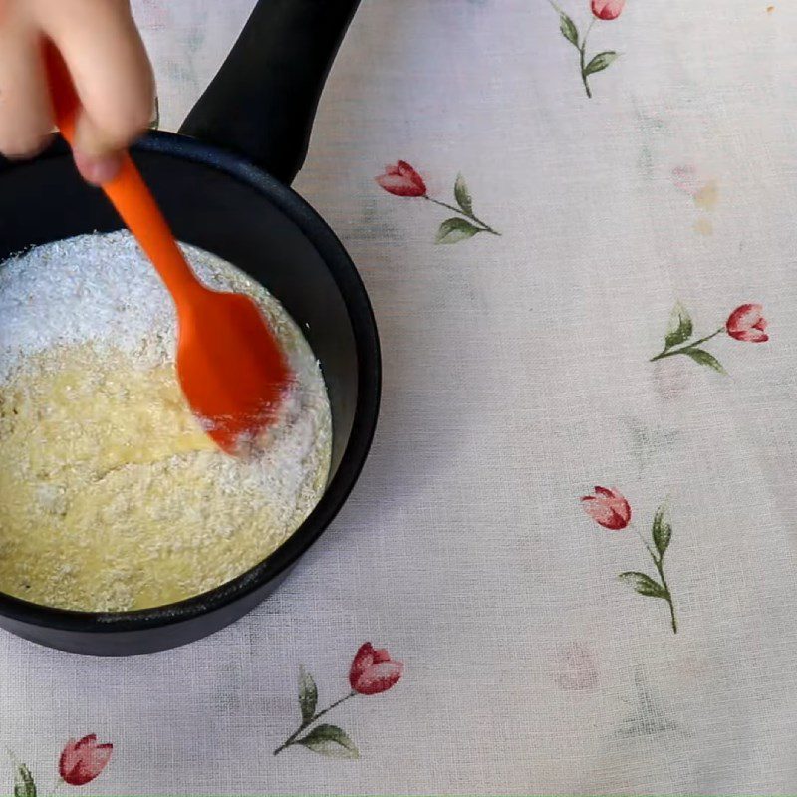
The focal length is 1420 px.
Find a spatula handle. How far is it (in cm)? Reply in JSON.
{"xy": [127, 191], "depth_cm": 40.2}
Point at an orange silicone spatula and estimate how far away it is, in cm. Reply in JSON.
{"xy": [207, 316], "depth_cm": 46.3}
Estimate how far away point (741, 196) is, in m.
0.554
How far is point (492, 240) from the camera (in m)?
0.538
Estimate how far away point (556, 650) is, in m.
0.475
